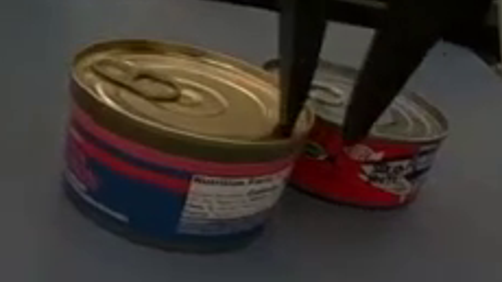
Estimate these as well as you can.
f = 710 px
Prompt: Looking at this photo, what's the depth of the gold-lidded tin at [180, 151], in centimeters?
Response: Around 21.5 cm.

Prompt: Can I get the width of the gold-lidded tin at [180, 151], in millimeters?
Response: It's about 74 mm across.

